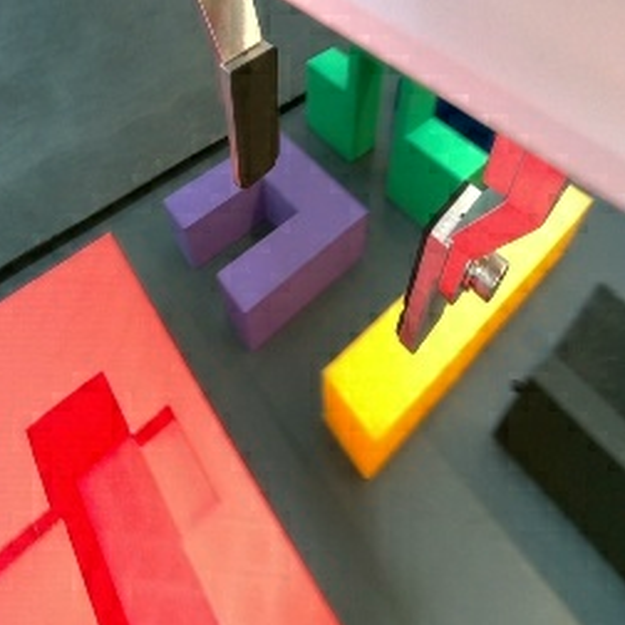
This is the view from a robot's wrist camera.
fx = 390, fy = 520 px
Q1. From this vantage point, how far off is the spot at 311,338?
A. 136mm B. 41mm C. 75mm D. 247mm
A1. D

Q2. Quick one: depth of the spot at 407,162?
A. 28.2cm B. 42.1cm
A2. A

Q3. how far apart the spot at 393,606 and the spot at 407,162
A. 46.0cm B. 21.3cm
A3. B

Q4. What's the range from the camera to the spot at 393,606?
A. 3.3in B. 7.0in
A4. B

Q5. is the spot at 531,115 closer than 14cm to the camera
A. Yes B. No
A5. A

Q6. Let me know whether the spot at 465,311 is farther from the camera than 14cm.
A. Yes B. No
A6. A

